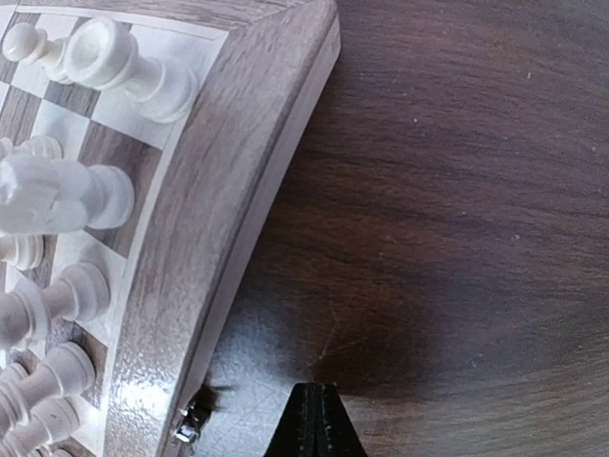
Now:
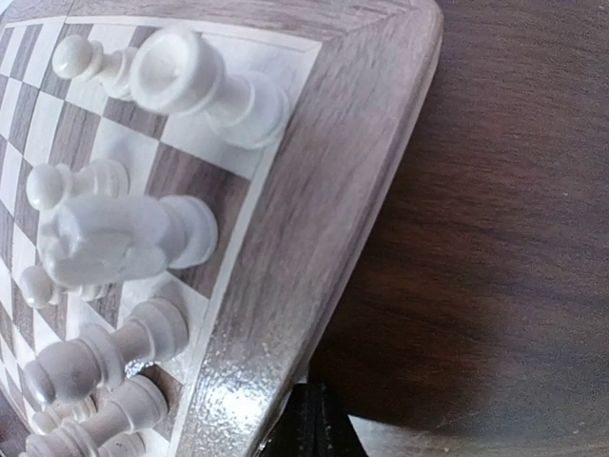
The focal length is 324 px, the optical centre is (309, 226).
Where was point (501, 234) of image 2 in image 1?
[353, 158]
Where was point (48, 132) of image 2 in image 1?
out of view
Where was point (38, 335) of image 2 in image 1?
out of view
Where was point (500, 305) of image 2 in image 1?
[360, 226]
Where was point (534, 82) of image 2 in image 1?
[383, 28]
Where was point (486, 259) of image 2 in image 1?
[340, 182]
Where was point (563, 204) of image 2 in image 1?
[416, 129]
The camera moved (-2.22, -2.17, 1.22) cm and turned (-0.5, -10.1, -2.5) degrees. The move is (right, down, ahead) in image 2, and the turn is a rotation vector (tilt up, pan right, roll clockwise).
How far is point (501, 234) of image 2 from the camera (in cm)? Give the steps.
Same point in image 1: (353, 158)
Lens distortion: too large to triangulate
Estimated depth ≈ 7.6 cm
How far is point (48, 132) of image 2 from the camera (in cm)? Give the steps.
Same point in image 1: out of view, so can't triangulate
Estimated depth ≈ 13.6 cm
